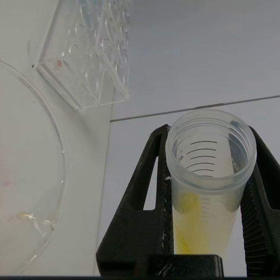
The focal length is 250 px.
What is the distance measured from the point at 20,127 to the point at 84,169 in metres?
0.12

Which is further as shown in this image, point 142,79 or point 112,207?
point 142,79

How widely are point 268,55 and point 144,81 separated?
8.46 inches

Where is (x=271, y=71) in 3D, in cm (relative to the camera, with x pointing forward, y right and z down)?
(37.4, 20.8, -10.9)

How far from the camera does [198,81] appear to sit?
0.42 metres

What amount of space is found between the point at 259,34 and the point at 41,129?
0.37 m

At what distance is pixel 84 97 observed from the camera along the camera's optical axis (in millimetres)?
361

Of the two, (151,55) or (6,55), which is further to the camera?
(151,55)

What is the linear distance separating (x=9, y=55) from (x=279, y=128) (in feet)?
1.09

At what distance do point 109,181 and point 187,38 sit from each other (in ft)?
0.97

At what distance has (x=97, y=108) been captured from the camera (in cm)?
41.9

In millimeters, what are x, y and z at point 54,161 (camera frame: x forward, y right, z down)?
(302, -93, 24)

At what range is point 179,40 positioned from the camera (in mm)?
475

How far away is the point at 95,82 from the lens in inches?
14.00

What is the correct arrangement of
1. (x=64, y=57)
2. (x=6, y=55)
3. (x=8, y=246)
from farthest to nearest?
(x=64, y=57) > (x=6, y=55) > (x=8, y=246)

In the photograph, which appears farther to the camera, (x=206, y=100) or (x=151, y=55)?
(x=151, y=55)

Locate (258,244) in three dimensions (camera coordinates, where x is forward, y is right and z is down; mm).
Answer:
(71, 35, 32)

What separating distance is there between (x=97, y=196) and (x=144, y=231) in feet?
1.04

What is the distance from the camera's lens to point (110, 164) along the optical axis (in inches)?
16.15

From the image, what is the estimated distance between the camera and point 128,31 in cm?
54.1

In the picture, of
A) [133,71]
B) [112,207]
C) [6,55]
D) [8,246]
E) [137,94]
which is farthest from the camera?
[133,71]

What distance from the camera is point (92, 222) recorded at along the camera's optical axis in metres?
0.36

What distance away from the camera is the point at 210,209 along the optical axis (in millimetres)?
92
